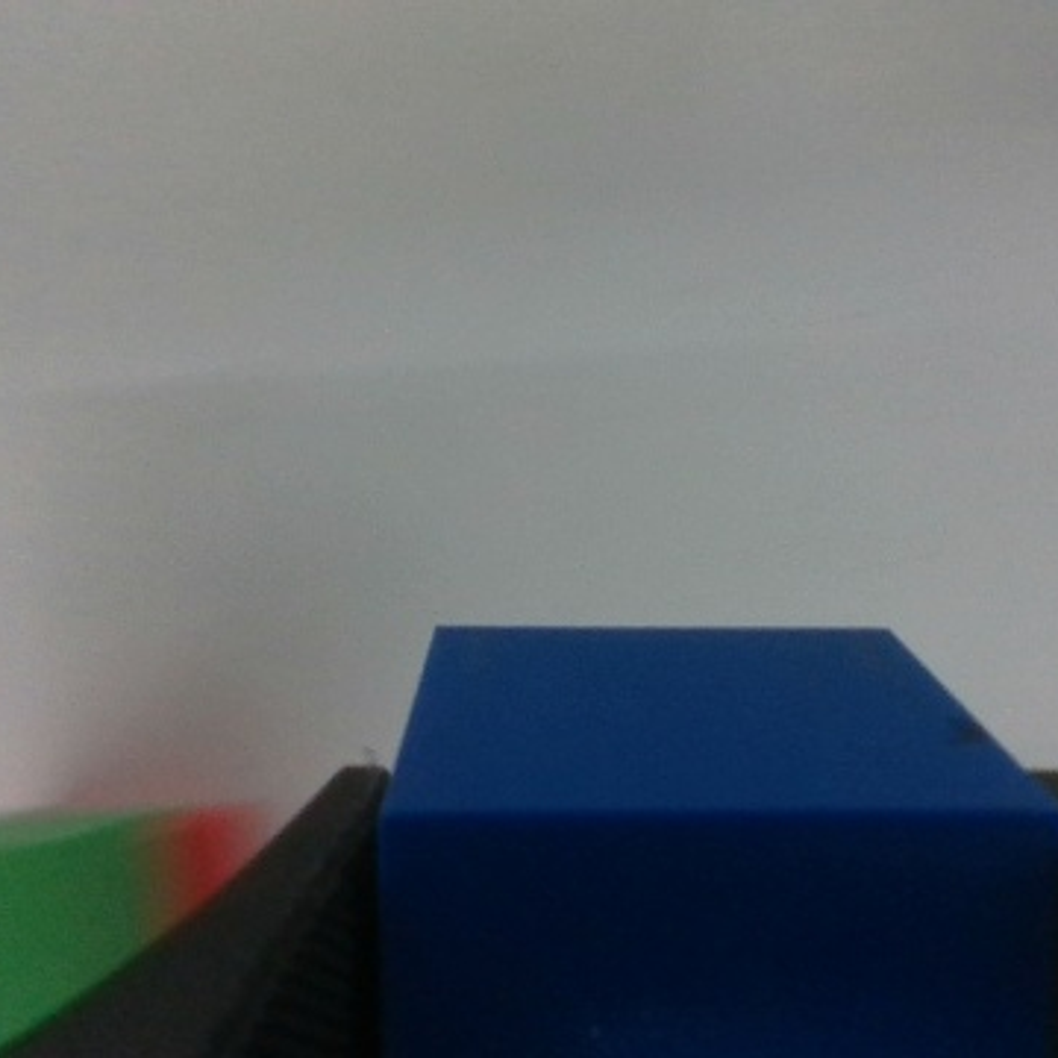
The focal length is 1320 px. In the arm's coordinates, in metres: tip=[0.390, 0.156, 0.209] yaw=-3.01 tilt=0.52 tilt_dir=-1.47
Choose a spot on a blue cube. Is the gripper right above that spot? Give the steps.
Blue cube: at (721, 841)
Where the gripper would land: (682, 894)
Offset right in the image ≈ 0.002 m
Offset up in the image ≈ 0.006 m
Image right, in the arm's axes = (cos(yaw), sin(yaw)) = (cos(-3.01), sin(-3.01)) = (-0.991, -0.131)
Image up, in the arm's axes = (-sin(yaw), cos(yaw)) = (0.131, -0.991)
Move = offset right × image right + offset up × image up = 0.002 × (-0.991, -0.131) + 0.006 × (0.131, -0.991) = (-0.001, -0.006) m
Goal = tip + move = (0.390, 0.156) + (-0.001, -0.006) = (0.389, 0.150) m
Length of the move = √((-0.001)² + (-0.006)²) = 0.006 m
Lined up (within 0.02 m)? 0.006 < 0.02, so yes
